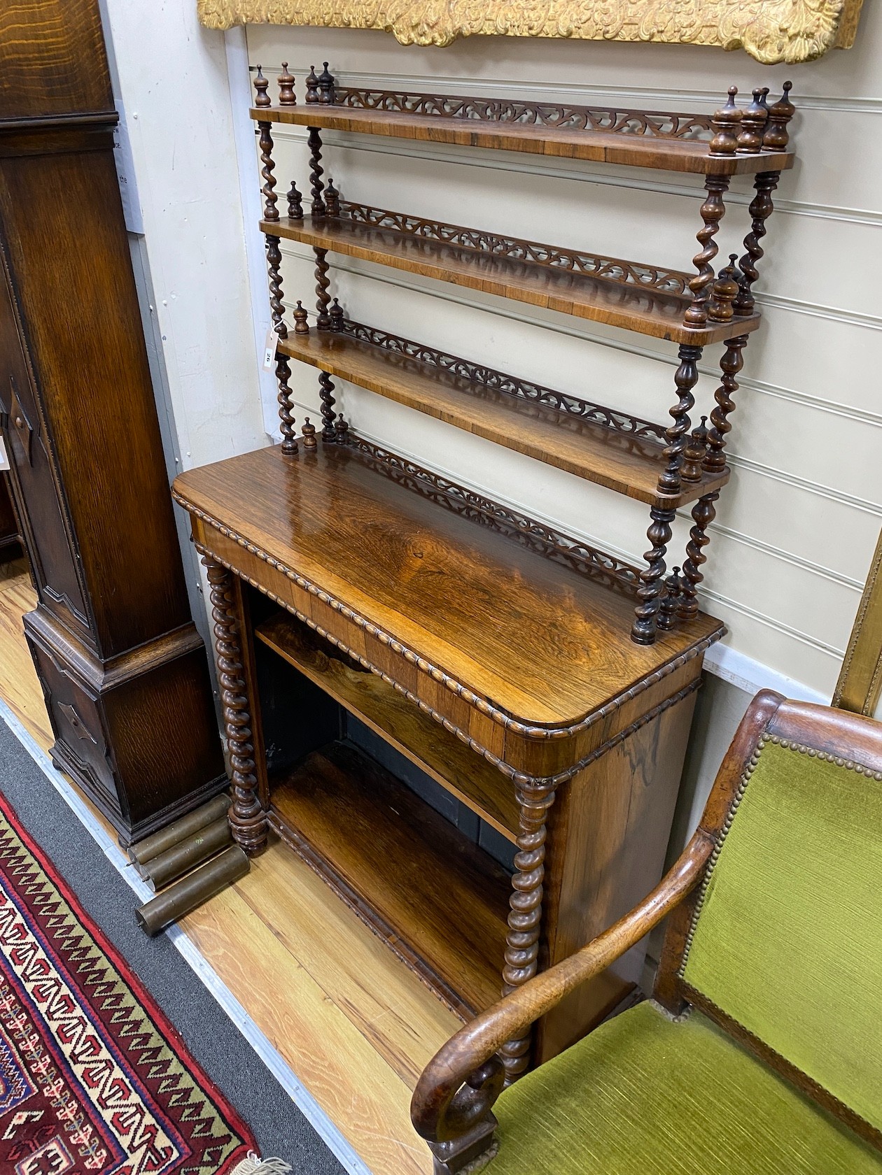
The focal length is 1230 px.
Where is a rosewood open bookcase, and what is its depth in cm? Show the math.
Position in the image: (470, 571)
Endpoints: (513, 1079), (520, 106)
Span in the image = √((520 − 513)² + (1079 − 106)²) = 973 px
True span ≈ 134.4 cm
Distance = focal length × true span / span in the image = 1230 × 134.4 / 973 = 169.9 cm
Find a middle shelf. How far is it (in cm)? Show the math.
Position in the image: (518, 271)
Endpoints: (260, 222), (757, 324)
Span in the image = √((757 − 260)² + (324 − 222)²) = 507 px
True span ≈ 65.5 cm
Distance = focal length × true span / span in the image = 1230 × 65.5 / 507 = 158.9 cm
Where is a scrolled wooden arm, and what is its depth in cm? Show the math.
Position in the image: (479, 1040)
Endpoints: (418, 1131), (712, 838)
Span in the image = √((712 − 418)² + (1131 − 838)²) = 415 px
True span ≈ 45.4 cm
Distance = focal length × true span / span in the image = 1230 × 45.4 / 415 = 134.6 cm
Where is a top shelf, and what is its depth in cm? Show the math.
Position in the image: (533, 131)
Endpoints: (255, 107), (792, 154)
Span in the image = √((792 − 255)² + (154 − 107)²) = 539 px
True span ≈ 64.5 cm
Distance = focal length × true span / span in the image = 1230 × 64.5 / 539 = 147.2 cm
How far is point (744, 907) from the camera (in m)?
1.424
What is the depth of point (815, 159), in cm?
136.4
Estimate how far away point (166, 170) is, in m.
1.958
